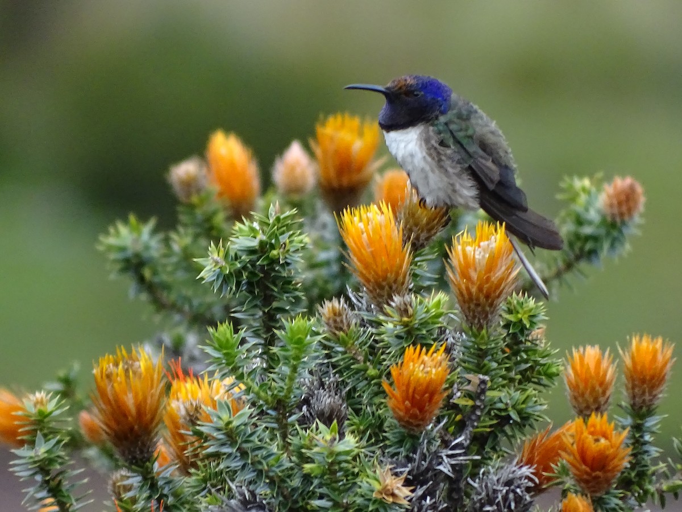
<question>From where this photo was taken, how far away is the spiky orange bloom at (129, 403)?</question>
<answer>About 17.2 inches</answer>
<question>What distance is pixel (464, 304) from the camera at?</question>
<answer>About 17.3 inches</answer>
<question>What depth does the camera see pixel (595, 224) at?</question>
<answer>About 25.5 inches</answer>
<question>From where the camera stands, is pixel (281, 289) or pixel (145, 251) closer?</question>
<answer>Pixel (281, 289)</answer>
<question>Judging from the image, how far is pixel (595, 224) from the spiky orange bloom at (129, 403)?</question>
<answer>About 13.2 inches</answer>
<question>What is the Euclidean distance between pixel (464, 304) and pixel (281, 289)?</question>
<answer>About 3.1 inches</answer>
